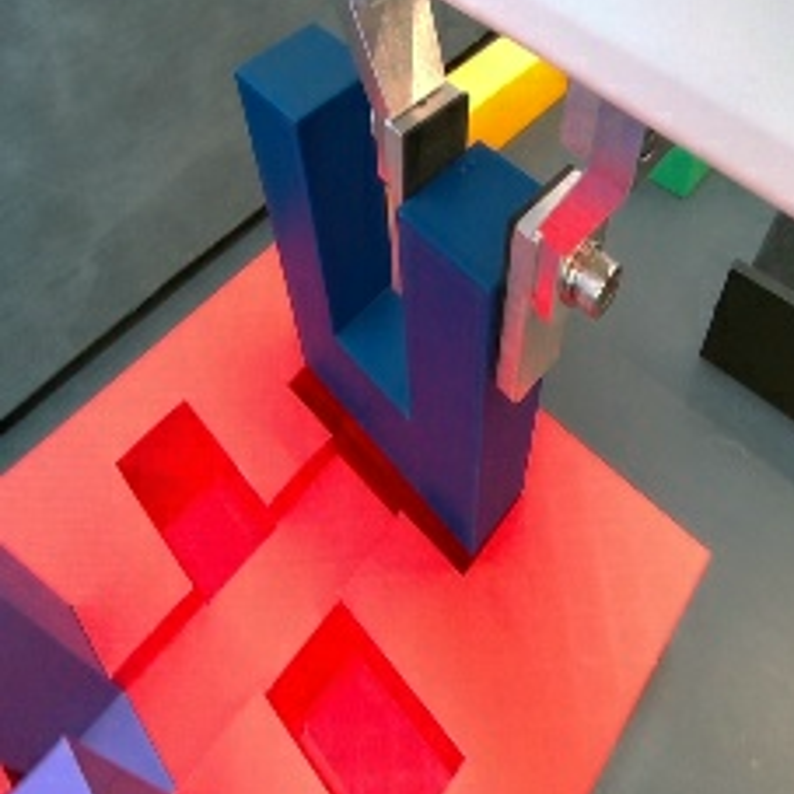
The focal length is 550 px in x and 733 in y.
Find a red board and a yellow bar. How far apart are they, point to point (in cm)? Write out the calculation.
Red board: at (512, 683), depth ~ 17.8 cm
Yellow bar: at (508, 85), depth ~ 38.2 cm
Difference in the image plane ~ 24.3 cm
Depth difference = 38.2 - 17.8 = 20.4 cm
Distance = sqrt(difference in the image plane**2 + depth difference**2) = sqrt(24.3**2 + 20.4**2) = 31.7 cm
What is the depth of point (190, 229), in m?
0.351
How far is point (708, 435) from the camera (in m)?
0.280
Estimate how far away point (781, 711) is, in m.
0.218
